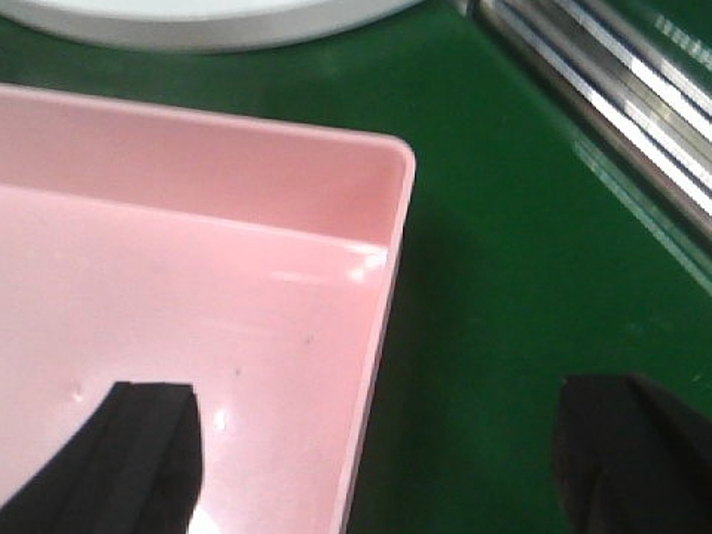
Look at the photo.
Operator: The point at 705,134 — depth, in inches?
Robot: 16.7
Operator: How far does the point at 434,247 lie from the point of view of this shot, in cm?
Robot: 40.8
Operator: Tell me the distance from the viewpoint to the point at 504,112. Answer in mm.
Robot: 441
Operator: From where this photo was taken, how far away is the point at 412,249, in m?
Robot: 0.408
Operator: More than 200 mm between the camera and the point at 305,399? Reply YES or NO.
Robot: YES
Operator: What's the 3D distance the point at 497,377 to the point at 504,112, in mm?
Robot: 164
